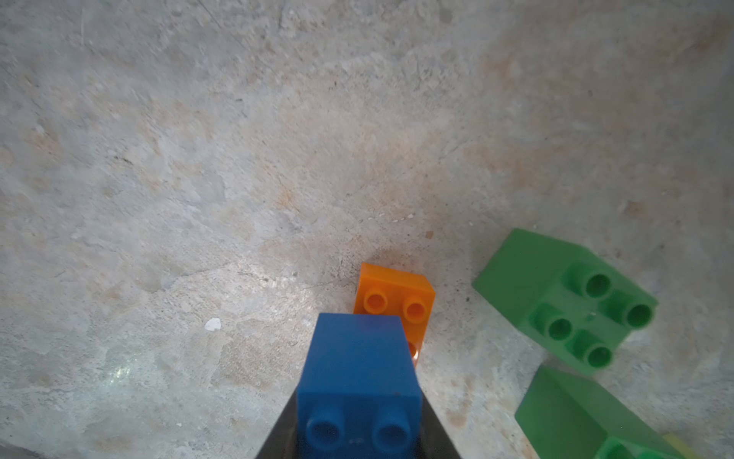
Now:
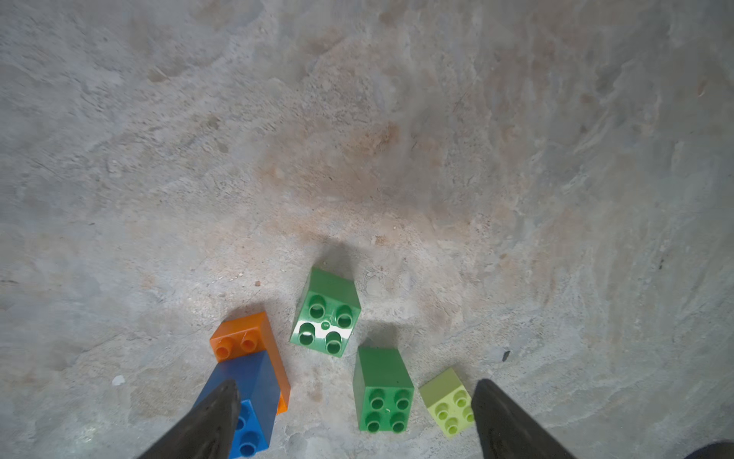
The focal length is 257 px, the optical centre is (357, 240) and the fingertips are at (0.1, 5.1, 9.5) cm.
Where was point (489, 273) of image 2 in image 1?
out of view
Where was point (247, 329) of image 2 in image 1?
[420, 288]
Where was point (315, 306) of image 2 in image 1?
[597, 278]
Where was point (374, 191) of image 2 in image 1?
[652, 126]
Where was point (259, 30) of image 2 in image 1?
out of view
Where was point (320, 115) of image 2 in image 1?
out of view
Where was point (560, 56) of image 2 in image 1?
out of view
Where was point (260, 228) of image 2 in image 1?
[459, 151]
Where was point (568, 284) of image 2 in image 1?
out of view
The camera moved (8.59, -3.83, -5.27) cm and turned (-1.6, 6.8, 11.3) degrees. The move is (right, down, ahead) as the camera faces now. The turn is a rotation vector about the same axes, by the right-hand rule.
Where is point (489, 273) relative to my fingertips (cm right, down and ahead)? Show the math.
In image 1: out of view, so can't triangulate
Depth by eye ≈ 19.3 cm
Right of the camera ≈ 9.9 cm
Down from the camera ≈ 2.3 cm
Offset = (right, down, depth) - fingertips = (9.9, 2.3, 19.3) - (0.1, 5.1, 9.5) = (9.8, -2.8, 9.8) cm
Would closing now pinch that exact spot? no
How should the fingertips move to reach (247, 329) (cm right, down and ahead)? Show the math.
In image 1: (420, 288)
Lens distortion: small
Corrected for the turn = (420, 288) rotated by (1.6, -6.8, -11.3) degrees = (396, 270)
Shift in x = 396 - 247 = 149 px
Pixels from centre = 396 - 357 = 39 px
Depth = (focal length * move right - pixels from centre * move ahead) / shift = (257 * 8.59 - 39 * (-5.27)) / 149 = (2207.63 - (-205.53)) / 149 = 2413.16 / 149 = 16.2 cm
Right of the camera ≈ -6.9 cm
Down from the camera ≈ 5.2 cm
Offset = (right, down, depth) - fingertips = (-6.9, 5.2, 16.2) - (0.1, 5.1, 9.5) = (-7.0, 0.1, 6.7) cm
Would closing now pinch that exact spot? no
